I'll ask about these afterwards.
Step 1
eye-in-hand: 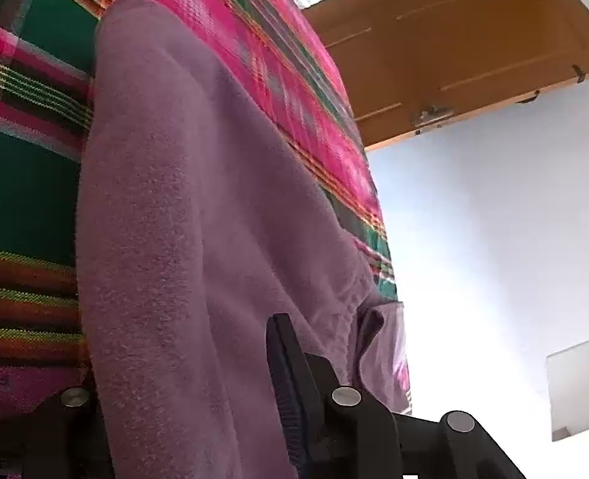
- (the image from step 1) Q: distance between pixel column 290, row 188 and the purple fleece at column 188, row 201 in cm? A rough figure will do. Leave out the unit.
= 8
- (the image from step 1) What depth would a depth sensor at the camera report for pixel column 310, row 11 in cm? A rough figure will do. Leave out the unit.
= 194
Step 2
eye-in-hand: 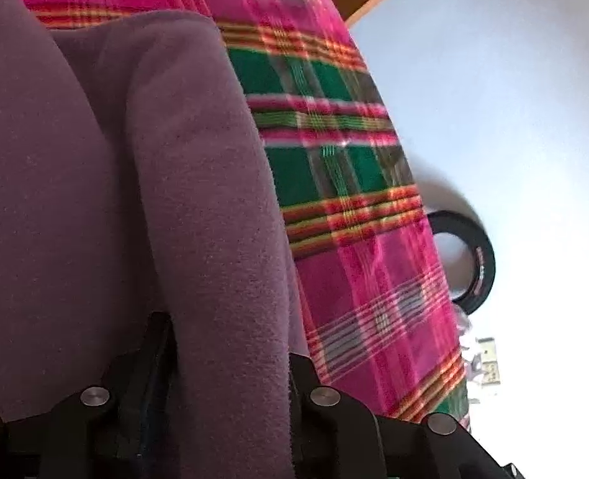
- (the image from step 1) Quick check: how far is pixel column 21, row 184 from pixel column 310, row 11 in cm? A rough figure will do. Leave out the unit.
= 226
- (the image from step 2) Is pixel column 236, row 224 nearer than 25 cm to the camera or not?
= yep
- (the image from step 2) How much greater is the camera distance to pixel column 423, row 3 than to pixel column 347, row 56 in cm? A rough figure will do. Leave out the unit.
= 86
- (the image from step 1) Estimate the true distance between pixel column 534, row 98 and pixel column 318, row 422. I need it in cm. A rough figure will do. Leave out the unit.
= 179
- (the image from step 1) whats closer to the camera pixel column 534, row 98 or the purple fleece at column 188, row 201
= purple fleece at column 188, row 201
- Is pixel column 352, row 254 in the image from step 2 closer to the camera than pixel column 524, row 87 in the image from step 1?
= yep
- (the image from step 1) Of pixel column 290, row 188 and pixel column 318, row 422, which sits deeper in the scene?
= pixel column 290, row 188
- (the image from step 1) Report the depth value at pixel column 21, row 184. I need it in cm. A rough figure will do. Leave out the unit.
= 9
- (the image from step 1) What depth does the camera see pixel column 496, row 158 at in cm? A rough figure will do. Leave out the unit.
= 158
